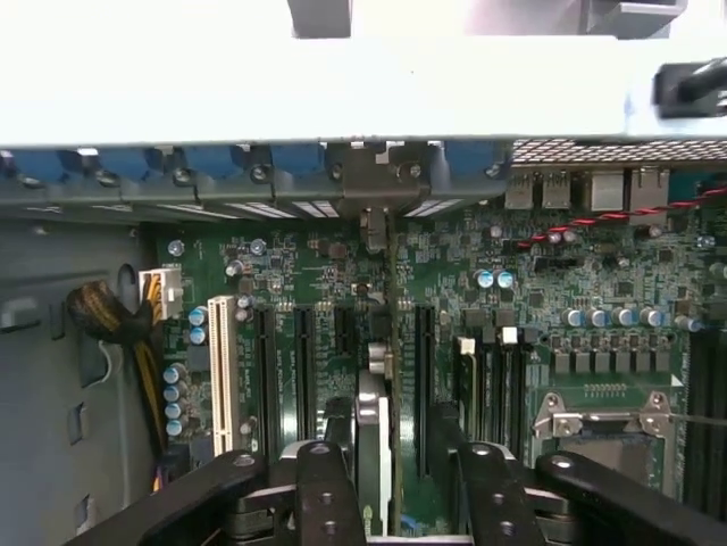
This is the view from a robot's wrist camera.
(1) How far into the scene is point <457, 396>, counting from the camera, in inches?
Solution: 9.1 in
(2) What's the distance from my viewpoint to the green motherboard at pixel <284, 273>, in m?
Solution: 0.228 m
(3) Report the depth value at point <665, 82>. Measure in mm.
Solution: 76 mm
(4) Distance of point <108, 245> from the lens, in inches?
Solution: 7.7 in
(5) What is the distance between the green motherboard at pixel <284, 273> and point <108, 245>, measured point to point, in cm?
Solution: 8.0 cm
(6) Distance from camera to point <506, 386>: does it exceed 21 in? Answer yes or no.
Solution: No
